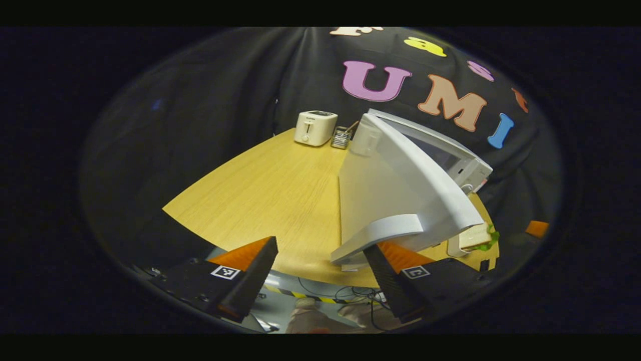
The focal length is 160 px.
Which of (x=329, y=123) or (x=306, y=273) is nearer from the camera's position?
(x=306, y=273)

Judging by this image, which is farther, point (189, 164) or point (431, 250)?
point (189, 164)

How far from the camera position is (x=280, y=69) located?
0.621 metres

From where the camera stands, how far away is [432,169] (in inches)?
4.62

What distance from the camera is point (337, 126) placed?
77.1 centimetres

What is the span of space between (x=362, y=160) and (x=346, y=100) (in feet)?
1.861

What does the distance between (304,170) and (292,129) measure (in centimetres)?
41.4

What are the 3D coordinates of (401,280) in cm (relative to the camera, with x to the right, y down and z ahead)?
(4.6, 6.4, 6.8)

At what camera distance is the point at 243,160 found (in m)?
0.463

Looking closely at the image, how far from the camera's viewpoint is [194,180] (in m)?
0.481

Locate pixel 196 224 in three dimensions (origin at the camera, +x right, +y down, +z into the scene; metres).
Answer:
(-0.256, 0.099, 0.243)

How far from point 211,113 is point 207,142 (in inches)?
5.11

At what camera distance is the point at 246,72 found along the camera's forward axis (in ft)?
1.491

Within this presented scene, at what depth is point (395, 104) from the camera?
0.609m

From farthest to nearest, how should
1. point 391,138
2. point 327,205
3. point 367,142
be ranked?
point 327,205 > point 367,142 > point 391,138

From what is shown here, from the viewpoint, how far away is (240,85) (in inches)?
18.66

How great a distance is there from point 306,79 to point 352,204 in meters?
0.750
